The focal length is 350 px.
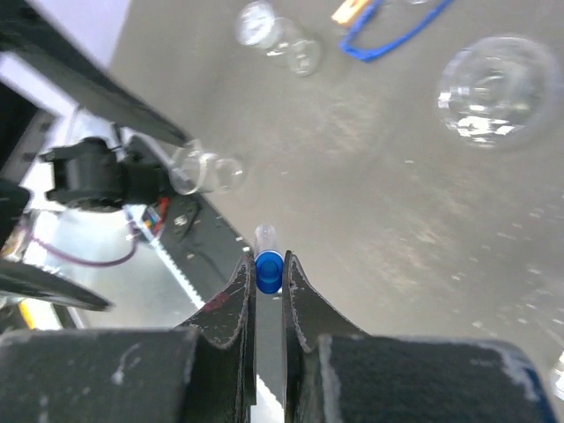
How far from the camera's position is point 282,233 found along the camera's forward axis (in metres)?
0.406

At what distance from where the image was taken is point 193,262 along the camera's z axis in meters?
0.494

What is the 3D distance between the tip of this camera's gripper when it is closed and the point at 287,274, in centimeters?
3.4

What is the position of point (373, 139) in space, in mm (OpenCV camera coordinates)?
(90, -74, 340)

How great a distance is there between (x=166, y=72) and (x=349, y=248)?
1.281 feet

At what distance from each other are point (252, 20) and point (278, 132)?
12.5 centimetres

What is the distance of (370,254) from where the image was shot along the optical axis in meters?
0.345

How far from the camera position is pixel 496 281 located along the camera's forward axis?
282 millimetres

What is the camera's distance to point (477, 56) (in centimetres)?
24.0

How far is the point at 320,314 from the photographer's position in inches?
3.33

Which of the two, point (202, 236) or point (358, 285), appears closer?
point (358, 285)

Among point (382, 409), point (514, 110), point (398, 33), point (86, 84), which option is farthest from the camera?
point (398, 33)

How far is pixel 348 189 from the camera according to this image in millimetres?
356

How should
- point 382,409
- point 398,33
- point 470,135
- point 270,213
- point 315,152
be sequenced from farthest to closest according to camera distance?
point 270,213
point 315,152
point 398,33
point 470,135
point 382,409

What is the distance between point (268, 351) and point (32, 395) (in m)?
0.072

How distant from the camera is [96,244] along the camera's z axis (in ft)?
2.160

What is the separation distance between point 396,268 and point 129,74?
1.745 ft

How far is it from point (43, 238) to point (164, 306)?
1.541ft

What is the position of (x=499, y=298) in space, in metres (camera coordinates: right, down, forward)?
(0.179, 0.069, 0.281)

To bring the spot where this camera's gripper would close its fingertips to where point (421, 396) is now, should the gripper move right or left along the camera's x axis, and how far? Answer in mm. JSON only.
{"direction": "right", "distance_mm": 16}

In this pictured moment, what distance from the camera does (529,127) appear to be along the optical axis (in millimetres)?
266

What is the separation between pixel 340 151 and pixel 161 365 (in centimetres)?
34.6

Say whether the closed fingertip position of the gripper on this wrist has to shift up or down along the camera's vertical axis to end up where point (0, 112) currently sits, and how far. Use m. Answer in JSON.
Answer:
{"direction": "up", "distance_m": 0.074}

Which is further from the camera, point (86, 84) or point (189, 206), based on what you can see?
point (189, 206)

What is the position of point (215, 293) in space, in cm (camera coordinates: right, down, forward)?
(-9.0, 10.7, 46.9)

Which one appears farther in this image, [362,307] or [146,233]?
[146,233]

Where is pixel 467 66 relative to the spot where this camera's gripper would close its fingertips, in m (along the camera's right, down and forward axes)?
(0.135, -0.125, 0.093)
